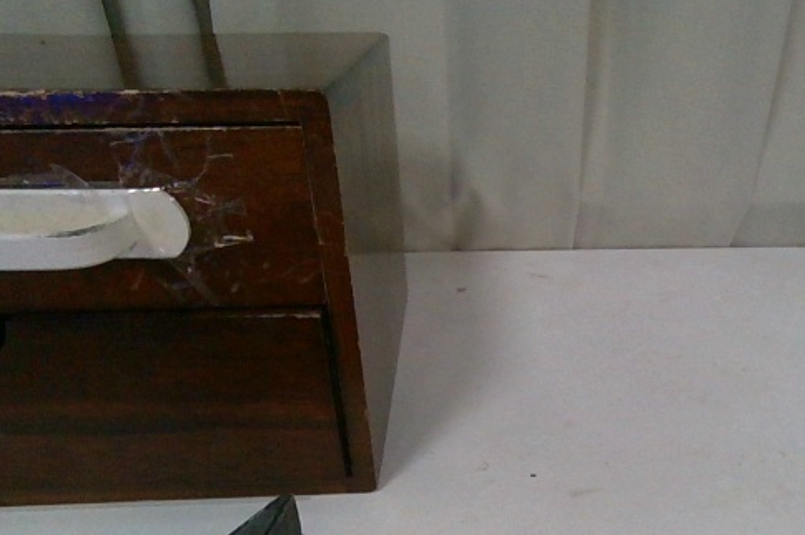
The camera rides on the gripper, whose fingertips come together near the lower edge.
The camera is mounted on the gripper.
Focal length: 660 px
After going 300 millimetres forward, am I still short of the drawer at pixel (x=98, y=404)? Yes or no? no
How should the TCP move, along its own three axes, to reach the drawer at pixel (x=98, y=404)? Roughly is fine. left by 208 millimetres / down by 111 millimetres / forward by 194 millimetres
